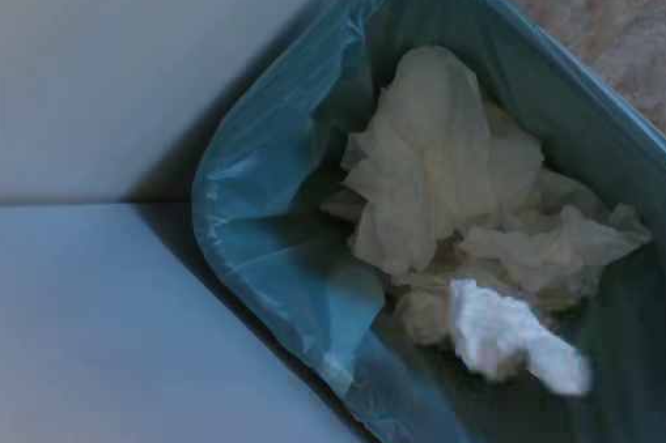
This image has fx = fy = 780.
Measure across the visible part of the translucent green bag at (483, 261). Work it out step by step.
Actual size ≈ 26.8 cm
Edge pixels: (350, 411), (625, 102)
Size in pixels = √((625 - 350)² + (411 - 102)²) = 414 px
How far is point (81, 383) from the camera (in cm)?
34.1
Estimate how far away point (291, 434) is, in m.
0.443
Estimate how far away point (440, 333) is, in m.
0.697
